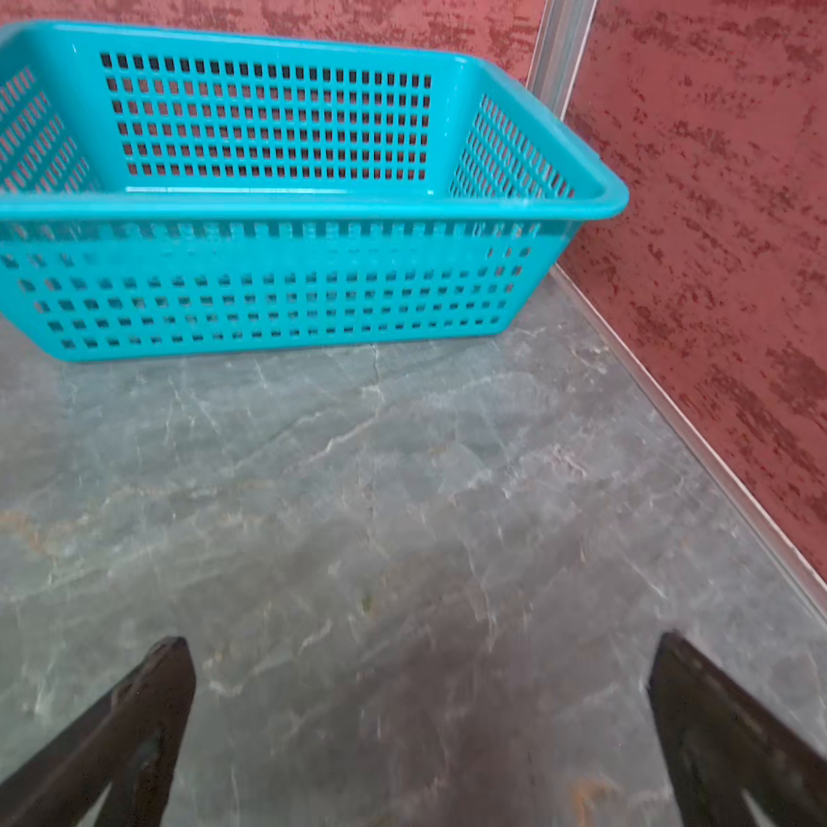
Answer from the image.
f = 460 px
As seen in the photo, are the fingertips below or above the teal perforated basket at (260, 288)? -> The fingertips appear below the teal perforated basket at (260, 288) in the photo.
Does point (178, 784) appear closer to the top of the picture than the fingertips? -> No.
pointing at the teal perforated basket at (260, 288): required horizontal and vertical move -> To face the teal perforated basket at (260, 288) head-on, the hand should translate 81 millimeters left and 32 millimeters up.
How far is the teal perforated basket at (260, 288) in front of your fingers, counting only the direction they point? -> The along-axis distance from the fingertips to the teal perforated basket at (260, 288) works out to 175 millimeters.
